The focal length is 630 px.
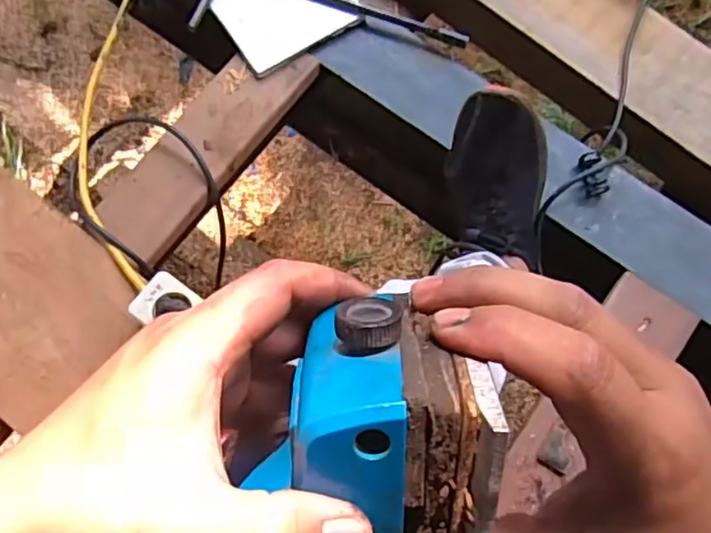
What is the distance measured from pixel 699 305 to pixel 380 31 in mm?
487

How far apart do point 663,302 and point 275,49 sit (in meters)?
0.521

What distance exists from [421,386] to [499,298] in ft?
0.150

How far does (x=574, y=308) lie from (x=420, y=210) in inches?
29.56

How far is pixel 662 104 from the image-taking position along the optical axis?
0.811 m

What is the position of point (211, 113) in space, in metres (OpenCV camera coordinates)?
(-0.166, -0.173, 0.749)

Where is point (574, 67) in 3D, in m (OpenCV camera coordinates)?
(0.285, -0.252, 0.839)

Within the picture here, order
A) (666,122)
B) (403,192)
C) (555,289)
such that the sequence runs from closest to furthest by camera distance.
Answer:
1. (555,289)
2. (666,122)
3. (403,192)

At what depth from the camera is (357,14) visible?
2.570ft

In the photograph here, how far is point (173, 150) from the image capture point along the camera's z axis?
714mm

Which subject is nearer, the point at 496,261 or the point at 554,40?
the point at 496,261

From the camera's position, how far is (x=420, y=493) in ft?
0.566

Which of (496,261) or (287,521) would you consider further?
(496,261)

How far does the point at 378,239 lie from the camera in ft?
5.694

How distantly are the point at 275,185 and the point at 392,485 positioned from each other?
1.676m

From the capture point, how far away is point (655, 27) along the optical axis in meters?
0.843

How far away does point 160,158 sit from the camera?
712 mm

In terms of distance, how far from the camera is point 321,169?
5.998 feet

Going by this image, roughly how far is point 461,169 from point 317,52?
0.772ft

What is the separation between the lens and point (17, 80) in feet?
6.325

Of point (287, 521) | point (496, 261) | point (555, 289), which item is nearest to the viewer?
point (287, 521)

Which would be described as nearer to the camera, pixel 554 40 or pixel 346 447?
pixel 346 447

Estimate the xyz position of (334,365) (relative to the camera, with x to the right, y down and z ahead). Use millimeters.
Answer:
(-6, 31, 189)
